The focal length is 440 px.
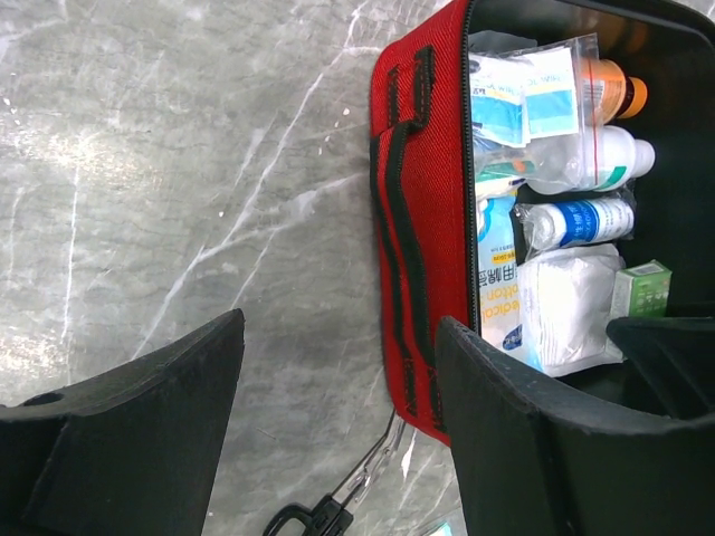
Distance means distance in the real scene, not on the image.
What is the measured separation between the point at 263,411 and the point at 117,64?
0.194m

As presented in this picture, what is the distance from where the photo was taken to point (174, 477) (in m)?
0.095

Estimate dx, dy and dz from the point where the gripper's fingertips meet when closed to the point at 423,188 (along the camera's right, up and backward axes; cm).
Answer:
(3.8, 5.7, -5.9)

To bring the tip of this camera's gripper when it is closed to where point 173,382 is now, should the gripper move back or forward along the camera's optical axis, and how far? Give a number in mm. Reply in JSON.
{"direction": "back", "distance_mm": 56}

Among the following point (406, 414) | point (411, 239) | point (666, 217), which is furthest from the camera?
point (666, 217)

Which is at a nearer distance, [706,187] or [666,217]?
[706,187]

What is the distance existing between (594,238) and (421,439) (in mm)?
185

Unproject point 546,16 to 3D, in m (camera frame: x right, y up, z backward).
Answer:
(0.103, 0.137, -0.233)

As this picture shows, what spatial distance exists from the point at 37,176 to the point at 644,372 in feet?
1.118

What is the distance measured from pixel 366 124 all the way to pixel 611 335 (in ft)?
0.669

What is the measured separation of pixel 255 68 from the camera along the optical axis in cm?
23.4

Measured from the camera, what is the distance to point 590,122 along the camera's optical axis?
287mm

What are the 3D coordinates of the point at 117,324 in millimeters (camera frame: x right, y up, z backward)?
(-117, -26, -214)

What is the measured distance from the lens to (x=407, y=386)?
24.9 centimetres

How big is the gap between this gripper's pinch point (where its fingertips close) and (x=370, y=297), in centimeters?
12.5

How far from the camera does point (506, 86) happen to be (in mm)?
251

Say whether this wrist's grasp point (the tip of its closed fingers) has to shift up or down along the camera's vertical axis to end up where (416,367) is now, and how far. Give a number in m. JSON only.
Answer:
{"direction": "down", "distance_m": 0.035}

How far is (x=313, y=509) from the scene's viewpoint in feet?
0.876

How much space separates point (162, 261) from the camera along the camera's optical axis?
22.1cm

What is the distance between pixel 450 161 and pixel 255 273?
119 millimetres

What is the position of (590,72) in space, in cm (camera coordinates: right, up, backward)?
(14.1, 12.0, -26.1)

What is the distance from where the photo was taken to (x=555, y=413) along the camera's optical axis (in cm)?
6.8

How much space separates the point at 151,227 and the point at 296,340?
0.099 m

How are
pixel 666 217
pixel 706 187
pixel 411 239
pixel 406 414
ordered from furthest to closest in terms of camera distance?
pixel 666 217
pixel 706 187
pixel 406 414
pixel 411 239

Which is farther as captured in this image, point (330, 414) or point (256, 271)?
point (330, 414)

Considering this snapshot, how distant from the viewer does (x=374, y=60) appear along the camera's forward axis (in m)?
0.264

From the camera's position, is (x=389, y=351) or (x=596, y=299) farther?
(x=596, y=299)
